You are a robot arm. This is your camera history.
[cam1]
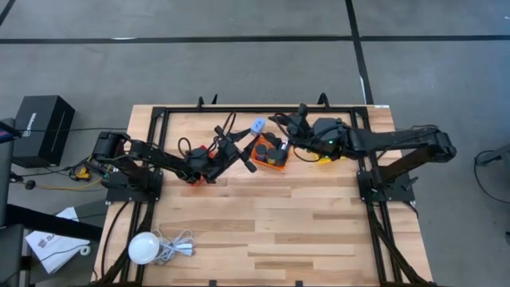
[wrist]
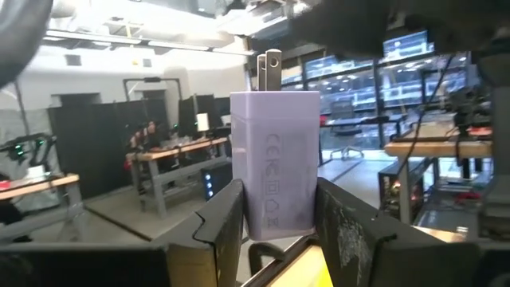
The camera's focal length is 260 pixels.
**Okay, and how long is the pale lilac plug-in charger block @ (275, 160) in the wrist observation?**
0.053m

